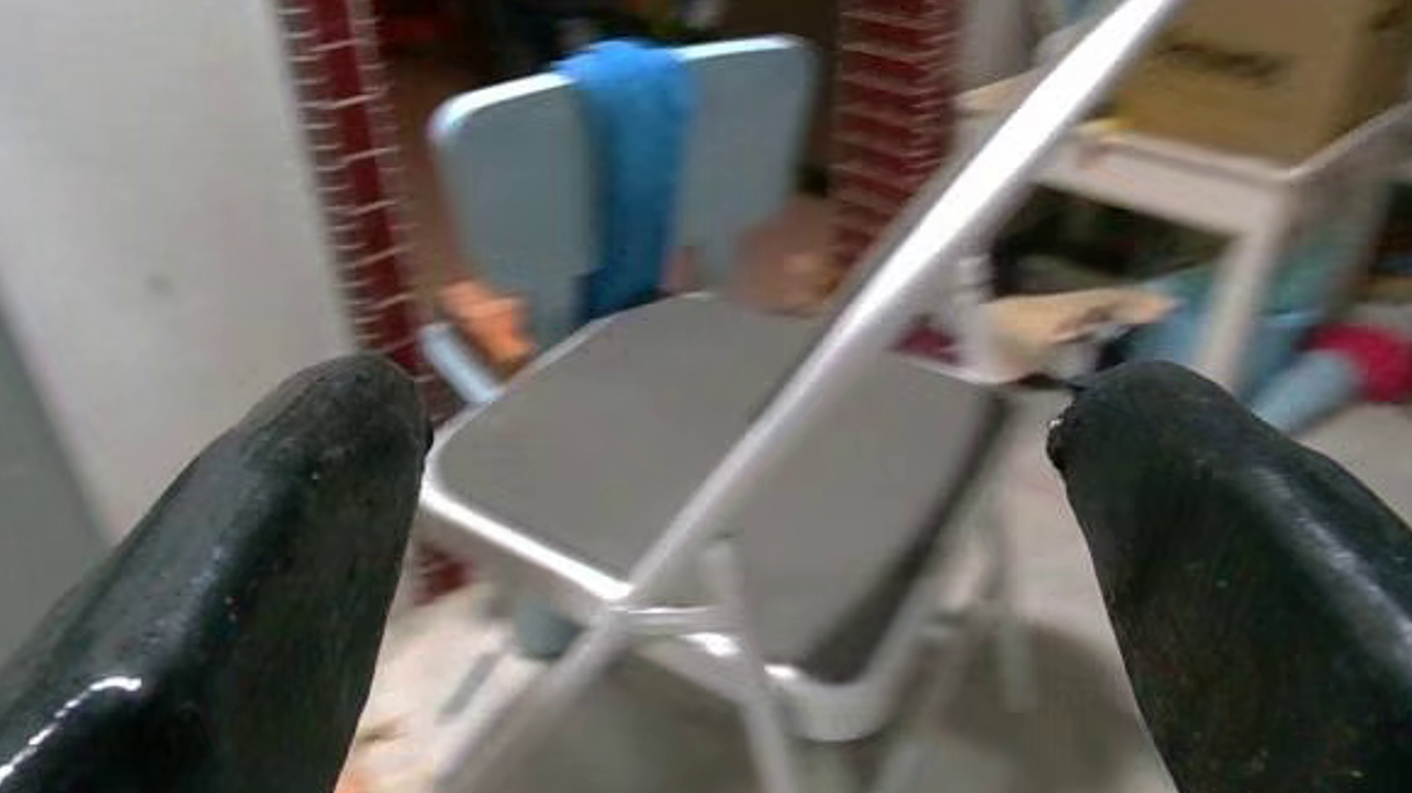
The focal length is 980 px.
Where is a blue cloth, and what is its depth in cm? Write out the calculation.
Pixel: (631, 144)
Endpoints: (621, 38), (644, 303)
Apparent size = √((644 − 621)² + (303 − 38)²) = 266 px
Actual size ≈ 24.3 cm
Depth = focal length × actual size ÷ apparent size = 980 × 24.3 ÷ 266 = 89.5 cm
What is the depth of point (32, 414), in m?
0.82
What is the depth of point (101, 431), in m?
0.86
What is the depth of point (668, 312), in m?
0.93
